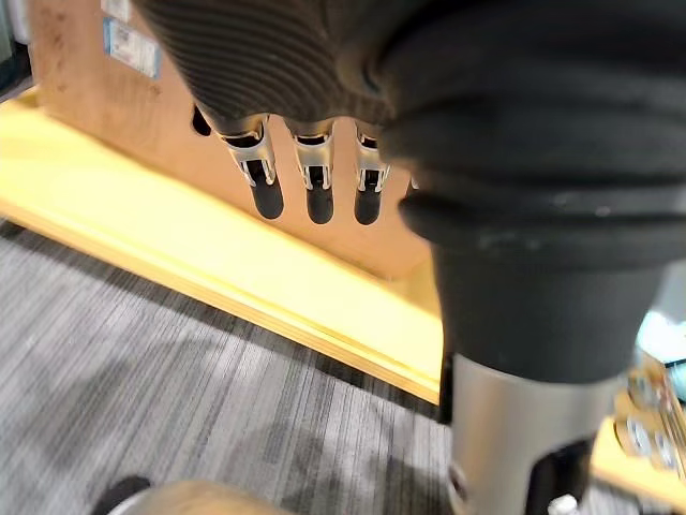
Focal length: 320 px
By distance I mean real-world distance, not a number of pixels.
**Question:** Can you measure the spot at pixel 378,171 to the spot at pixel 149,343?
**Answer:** approximately 51.7 cm

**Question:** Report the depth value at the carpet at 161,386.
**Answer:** approximately 50.3 cm

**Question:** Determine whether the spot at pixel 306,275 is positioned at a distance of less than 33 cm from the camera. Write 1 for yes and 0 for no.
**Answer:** 0

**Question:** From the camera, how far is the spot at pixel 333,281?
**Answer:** approximately 52.9 cm

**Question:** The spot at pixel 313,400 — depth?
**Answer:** approximately 60.8 cm

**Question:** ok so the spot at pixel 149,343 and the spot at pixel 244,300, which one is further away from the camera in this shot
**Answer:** the spot at pixel 149,343

